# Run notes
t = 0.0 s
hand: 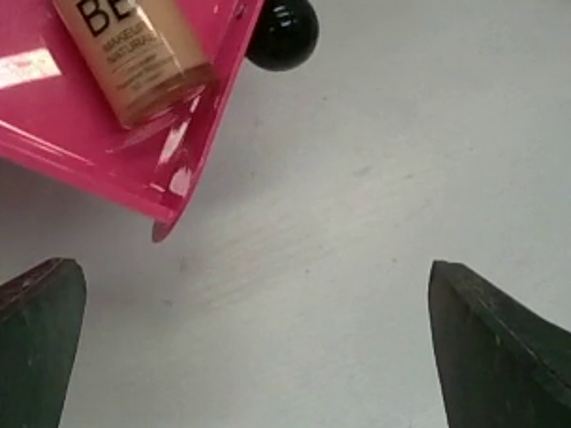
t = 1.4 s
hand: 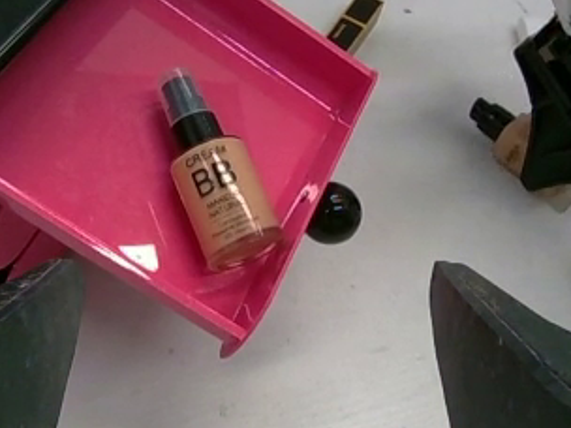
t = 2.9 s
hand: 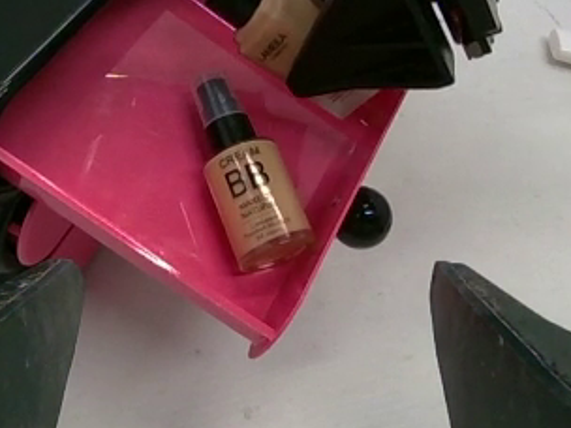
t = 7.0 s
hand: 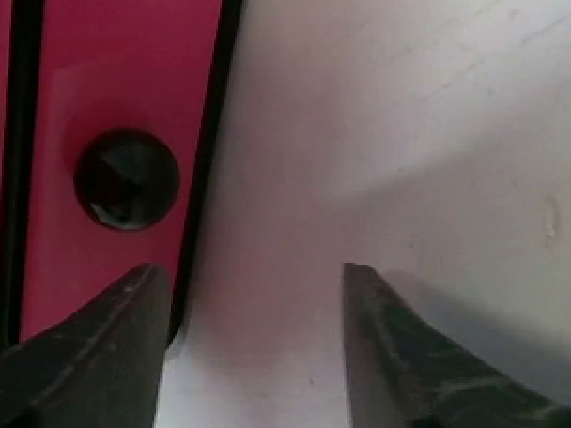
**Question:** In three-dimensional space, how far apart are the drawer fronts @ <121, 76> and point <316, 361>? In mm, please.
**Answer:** about 104 mm

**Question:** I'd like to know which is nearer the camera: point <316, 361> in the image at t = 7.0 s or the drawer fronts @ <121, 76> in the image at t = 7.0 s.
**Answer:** point <316, 361> in the image at t = 7.0 s

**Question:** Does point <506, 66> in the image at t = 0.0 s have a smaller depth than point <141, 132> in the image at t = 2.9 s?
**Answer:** no

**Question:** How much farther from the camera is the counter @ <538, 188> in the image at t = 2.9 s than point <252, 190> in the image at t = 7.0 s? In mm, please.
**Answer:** 316 mm

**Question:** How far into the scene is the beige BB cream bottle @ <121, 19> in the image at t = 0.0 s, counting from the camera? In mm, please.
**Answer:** about 232 mm

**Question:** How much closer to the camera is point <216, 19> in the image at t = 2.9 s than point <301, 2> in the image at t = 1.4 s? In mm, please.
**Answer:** 222 mm

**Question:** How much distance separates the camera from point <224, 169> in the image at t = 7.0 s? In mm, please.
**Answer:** about 241 mm

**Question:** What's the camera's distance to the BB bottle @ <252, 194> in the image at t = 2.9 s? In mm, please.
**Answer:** about 323 mm

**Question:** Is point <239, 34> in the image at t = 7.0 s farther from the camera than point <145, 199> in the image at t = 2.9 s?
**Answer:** no

